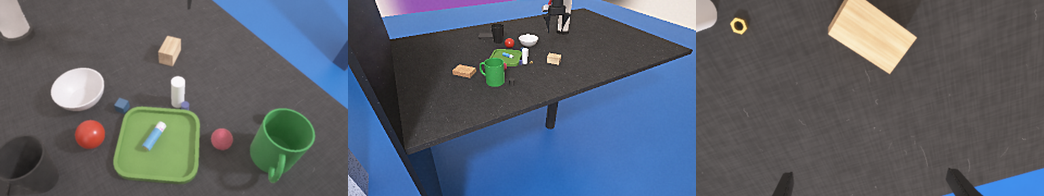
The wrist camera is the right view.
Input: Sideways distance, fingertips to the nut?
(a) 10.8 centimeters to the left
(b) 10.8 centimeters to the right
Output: a
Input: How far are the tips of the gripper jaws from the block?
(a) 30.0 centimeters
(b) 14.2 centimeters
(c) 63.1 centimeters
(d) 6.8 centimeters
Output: b
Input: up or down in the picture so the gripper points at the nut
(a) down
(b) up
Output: b
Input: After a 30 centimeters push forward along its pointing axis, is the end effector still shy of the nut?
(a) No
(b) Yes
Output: a
